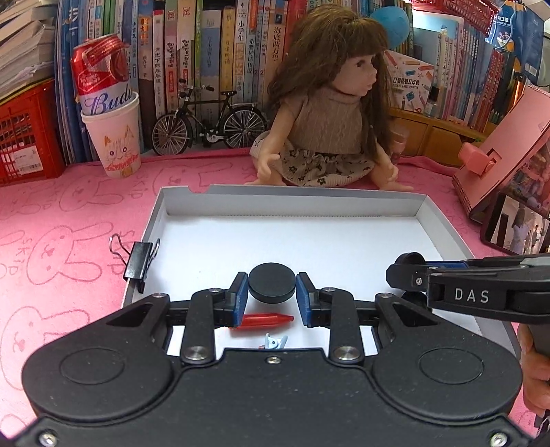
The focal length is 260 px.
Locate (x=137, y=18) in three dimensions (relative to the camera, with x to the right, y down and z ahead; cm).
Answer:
(-18.3, -26.6, 22.9)

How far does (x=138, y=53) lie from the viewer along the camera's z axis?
0.266 m

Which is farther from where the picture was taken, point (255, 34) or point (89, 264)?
point (255, 34)

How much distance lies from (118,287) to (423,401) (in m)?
0.214

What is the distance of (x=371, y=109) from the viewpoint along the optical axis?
29.1cm

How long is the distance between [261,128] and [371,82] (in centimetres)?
17.2

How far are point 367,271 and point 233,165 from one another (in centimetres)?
21.8

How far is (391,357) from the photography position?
0.054 metres

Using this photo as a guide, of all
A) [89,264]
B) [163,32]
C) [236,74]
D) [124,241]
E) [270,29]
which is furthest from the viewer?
[236,74]

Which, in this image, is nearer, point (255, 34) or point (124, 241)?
point (124, 241)

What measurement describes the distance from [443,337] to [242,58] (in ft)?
1.260

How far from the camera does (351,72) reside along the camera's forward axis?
0.238m

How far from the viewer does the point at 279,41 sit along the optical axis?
302 mm

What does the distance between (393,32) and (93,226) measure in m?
0.488

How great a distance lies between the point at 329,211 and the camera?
0.269m

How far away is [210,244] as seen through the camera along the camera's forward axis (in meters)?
0.224

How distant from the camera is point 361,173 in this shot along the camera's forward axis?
1.045ft

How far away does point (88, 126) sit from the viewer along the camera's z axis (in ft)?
0.755

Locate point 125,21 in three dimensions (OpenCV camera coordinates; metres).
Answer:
(-0.200, -0.263, 0.224)

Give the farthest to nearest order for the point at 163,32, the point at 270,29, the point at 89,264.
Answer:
the point at 270,29, the point at 163,32, the point at 89,264

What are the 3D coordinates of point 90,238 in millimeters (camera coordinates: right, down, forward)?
(-185, 22, 211)

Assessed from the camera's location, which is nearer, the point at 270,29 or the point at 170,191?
the point at 170,191

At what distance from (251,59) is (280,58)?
42 mm
